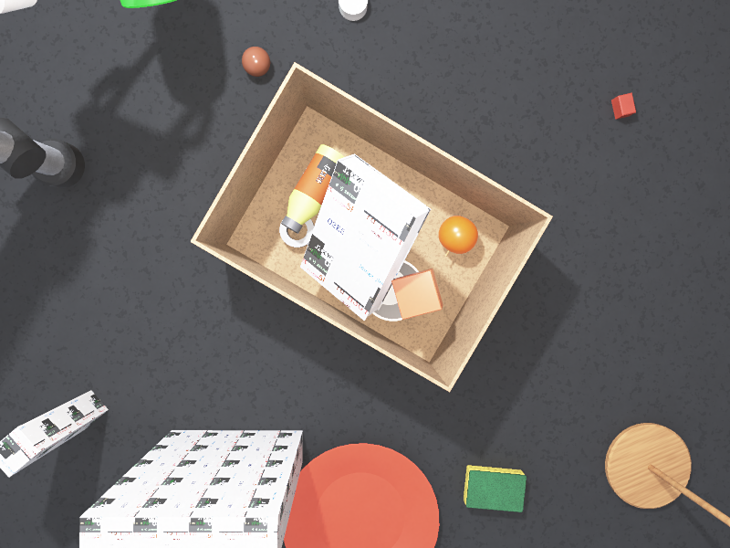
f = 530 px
Q: Work out how far the block seen at 417,293 is from the book seen at 362,235. Give it in mm.
A: 109 mm
Q: Work out how far the box seen at 48,432 is from the surface at 198,248. Give it in mm.
A: 322 mm
Q: Work out how far the surface at 386,169 is from the surface at 356,344. Give it in mm.
A: 281 mm
Q: Work out how far the surface at 219,215 is from the surface at 335,290. Give it in mm.
A: 186 mm
Q: Work out how far the surface at 641,450 is from the surface at 381,522. Give it in mm.
A: 431 mm
Q: Tell me the distance from the camera to the box seen at 48,432. Give it in mm.
A: 693 mm
